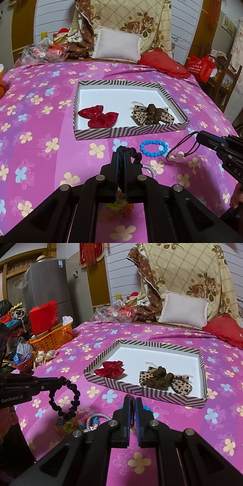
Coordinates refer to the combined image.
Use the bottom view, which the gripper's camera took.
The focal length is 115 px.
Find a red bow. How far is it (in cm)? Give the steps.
Position in the image: (109, 369)
Edge pixels: (93, 370), (124, 369)
Size in the image = sqrt((124 - 93)^2 + (370 - 369)^2) = 31 px
Actual size ≈ 8.7 cm
Depth = focal length * actual size / size in the image = 115 * 8.7 / 31 = 32.3 cm
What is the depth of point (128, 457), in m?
0.157
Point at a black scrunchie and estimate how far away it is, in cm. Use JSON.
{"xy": [68, 398], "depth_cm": 28.0}
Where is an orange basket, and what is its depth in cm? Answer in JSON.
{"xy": [51, 338], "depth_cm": 54.0}
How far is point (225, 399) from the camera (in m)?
0.213
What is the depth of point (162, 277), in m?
0.757
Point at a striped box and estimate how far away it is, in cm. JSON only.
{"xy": [146, 391], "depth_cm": 24.5}
